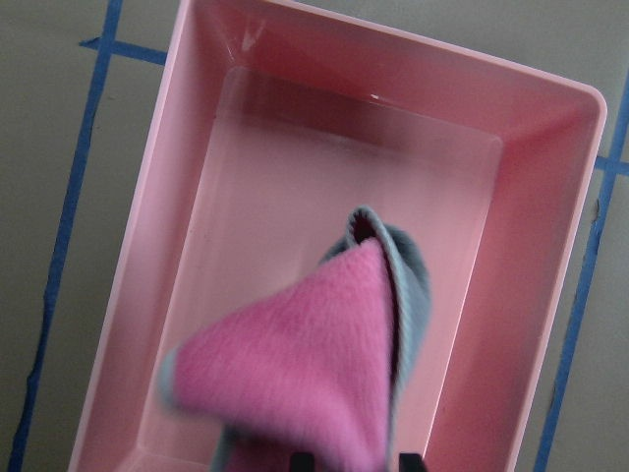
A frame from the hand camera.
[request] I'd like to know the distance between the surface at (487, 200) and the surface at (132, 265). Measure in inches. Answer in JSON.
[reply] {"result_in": 10.3}
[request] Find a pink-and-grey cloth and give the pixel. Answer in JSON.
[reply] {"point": [305, 374]}
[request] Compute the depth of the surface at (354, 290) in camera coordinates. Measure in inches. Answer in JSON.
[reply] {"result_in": 7.7}
